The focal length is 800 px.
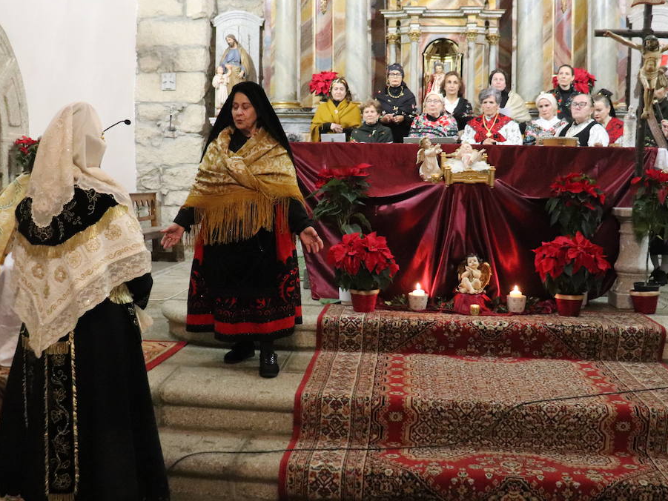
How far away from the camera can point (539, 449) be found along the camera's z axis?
362 centimetres

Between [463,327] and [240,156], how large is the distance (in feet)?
5.30

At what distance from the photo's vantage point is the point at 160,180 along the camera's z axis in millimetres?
9315

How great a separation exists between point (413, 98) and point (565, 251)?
3.04 meters

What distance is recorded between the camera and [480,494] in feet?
10.7

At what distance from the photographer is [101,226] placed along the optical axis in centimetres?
260

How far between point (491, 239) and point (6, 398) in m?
3.29

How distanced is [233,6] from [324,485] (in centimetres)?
743

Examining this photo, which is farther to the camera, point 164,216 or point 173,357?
point 164,216

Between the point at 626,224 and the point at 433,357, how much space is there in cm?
170

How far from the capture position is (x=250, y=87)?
380cm

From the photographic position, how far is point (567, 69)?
739cm

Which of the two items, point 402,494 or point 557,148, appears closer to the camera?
point 402,494

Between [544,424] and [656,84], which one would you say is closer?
[544,424]

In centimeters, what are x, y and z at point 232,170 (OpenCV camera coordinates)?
(-50, -39, 388)

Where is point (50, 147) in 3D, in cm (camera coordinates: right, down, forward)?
(-91, -33, 251)

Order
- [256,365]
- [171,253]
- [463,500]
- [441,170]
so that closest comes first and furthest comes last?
[463,500] → [256,365] → [441,170] → [171,253]

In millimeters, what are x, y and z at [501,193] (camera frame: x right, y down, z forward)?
(1056, -364, 5151)

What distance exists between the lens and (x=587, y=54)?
29.2ft

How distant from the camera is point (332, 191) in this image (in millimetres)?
5069

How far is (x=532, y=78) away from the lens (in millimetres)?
8986

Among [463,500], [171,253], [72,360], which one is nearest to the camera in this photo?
[72,360]

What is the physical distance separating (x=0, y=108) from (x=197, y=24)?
349cm
